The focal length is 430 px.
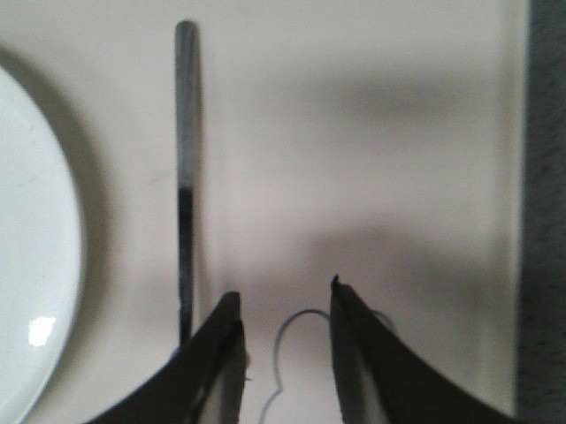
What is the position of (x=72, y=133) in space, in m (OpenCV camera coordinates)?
(-0.088, -0.029, 0.185)

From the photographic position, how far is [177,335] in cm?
17.6

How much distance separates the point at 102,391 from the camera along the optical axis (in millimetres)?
177

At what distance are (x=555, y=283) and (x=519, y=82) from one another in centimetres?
8.0

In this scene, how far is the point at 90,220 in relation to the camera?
0.18m

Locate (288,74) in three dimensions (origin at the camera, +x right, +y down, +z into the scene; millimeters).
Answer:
(4, -53, 181)

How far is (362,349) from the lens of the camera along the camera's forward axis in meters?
0.08

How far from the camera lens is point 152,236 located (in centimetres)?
17.9

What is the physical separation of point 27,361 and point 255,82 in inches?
5.73

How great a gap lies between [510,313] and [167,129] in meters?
0.15

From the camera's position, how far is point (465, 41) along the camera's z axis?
0.577ft

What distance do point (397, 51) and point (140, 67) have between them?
0.11m

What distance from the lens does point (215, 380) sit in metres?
0.07

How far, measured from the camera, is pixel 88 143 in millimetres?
184

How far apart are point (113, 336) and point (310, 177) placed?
4.05 inches

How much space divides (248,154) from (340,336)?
9.9 centimetres

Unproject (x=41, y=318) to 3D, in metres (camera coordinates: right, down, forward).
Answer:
(-0.096, 0.047, 0.177)

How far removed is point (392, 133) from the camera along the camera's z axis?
176 millimetres
